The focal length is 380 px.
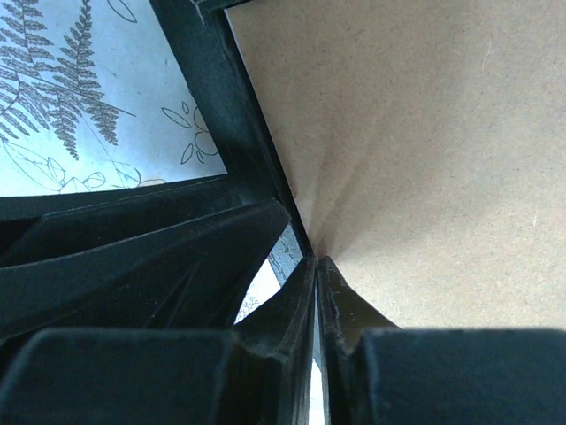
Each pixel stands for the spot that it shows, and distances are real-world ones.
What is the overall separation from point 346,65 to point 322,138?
24 mm

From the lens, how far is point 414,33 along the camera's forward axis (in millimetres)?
102

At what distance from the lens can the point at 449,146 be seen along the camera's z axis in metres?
0.12

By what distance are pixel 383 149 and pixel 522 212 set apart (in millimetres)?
55

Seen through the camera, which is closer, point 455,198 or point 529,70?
point 529,70

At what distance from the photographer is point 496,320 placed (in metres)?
0.16

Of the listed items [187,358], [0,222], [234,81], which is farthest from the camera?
[234,81]

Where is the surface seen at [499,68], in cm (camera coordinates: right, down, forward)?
(6.1, -4.0, 10.2)

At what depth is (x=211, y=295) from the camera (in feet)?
0.38

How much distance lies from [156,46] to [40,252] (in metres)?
0.07

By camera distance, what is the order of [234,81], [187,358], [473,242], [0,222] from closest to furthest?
[187,358] < [0,222] < [234,81] < [473,242]

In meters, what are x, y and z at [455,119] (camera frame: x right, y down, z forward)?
(0.053, -0.029, 0.113)

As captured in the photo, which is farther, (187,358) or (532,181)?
(532,181)

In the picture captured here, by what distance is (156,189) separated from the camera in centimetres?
12.6

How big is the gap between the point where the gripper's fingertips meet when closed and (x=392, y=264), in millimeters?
31

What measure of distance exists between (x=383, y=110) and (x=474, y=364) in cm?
9.8

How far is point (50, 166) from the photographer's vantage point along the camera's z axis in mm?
161

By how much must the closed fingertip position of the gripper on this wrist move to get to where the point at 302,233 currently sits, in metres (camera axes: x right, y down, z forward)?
(-0.005, -0.012, 0.001)

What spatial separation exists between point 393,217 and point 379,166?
2.2 cm

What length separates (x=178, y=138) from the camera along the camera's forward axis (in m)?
0.14

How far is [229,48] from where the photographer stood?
11.3 cm

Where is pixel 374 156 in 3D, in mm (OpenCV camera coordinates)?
(31, -19, 125)

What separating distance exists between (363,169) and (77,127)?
0.348 ft

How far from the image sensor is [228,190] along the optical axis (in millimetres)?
140

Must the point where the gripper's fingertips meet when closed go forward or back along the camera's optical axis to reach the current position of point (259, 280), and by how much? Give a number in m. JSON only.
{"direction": "forward", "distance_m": 0.026}

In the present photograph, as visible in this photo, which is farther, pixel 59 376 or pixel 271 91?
pixel 271 91

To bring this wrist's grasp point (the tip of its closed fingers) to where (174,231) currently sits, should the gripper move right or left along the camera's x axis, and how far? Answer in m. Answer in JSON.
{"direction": "left", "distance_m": 0.042}
